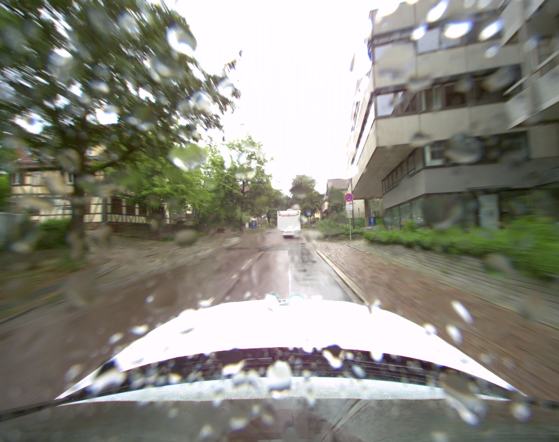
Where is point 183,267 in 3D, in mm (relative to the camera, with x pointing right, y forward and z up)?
(-3649, 7614, -1703)

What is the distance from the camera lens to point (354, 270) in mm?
6115

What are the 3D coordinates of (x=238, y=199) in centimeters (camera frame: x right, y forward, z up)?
(-546, 2535, 241)

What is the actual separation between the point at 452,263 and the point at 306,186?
39.0 m

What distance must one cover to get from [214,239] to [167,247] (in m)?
6.30

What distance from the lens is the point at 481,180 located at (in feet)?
37.7

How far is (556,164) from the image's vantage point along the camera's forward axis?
10.8m

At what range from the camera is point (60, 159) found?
7878mm

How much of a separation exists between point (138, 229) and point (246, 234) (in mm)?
11517

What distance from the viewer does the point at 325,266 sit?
7.05 meters

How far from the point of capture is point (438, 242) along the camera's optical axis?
18.3ft

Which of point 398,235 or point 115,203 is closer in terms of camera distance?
point 398,235

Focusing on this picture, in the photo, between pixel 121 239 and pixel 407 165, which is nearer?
pixel 407 165

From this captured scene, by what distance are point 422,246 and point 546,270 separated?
10.9 feet

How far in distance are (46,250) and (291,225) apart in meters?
15.3

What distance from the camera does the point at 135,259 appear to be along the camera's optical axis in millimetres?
9580

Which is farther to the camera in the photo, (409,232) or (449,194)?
(449,194)

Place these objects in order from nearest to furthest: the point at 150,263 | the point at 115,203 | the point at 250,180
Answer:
the point at 150,263
the point at 115,203
the point at 250,180

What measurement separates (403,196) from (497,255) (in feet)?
42.3

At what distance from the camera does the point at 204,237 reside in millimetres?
21143

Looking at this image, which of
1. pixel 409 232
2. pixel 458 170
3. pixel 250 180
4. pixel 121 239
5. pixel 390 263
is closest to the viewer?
pixel 390 263

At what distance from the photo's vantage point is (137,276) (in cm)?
650

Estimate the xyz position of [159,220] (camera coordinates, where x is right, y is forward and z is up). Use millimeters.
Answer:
(-10591, 17885, -103)
